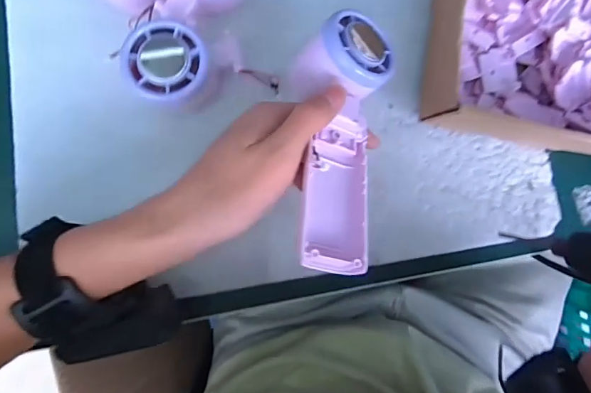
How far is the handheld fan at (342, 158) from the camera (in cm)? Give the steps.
Edge pixels: (350, 9), (317, 270)
Real size ≈ 16.4 cm
Apparent size = √((350 - 317)² + (270 - 9)²) = 263 px
Focal length ≈ 440 px
Depth = focal length × real size / apparent size = 440 × 16.4 / 263 = 27.4 cm
